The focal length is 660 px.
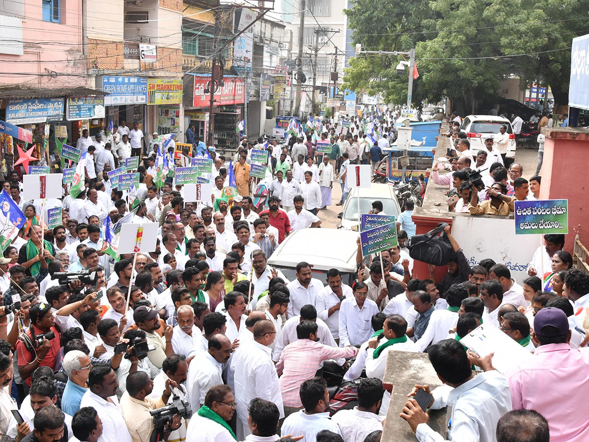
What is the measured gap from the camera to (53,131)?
19.3m

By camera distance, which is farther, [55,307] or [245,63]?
[245,63]

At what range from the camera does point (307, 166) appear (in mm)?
17218

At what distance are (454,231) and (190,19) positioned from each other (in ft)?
85.6

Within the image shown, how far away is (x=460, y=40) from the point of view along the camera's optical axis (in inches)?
1071

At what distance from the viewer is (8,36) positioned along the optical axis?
1685 cm

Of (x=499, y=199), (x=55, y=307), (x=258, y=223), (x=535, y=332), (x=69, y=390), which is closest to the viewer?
(x=535, y=332)

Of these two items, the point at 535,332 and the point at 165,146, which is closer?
the point at 535,332

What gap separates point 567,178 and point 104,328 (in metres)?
5.86

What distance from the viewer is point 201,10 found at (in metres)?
32.5

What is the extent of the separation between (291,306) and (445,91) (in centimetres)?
2434

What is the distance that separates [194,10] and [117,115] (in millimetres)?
9432

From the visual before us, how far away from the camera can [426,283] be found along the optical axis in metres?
6.73

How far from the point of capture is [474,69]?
91.7ft

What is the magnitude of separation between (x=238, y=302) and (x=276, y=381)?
4.17 feet

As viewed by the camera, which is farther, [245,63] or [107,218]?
[245,63]

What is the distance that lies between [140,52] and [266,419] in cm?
2287

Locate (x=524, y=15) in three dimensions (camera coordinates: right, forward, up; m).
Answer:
(9.09, 26.07, 8.14)

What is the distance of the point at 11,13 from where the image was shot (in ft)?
57.6

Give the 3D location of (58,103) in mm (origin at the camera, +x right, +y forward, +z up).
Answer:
(-6485, 18133, 3228)

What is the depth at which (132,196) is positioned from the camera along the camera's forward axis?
12.4 meters

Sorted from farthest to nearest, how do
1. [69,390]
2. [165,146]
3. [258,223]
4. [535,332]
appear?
[165,146]
[258,223]
[69,390]
[535,332]

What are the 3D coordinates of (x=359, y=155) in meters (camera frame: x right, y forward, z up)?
(2.40, 24.20, 2.41)
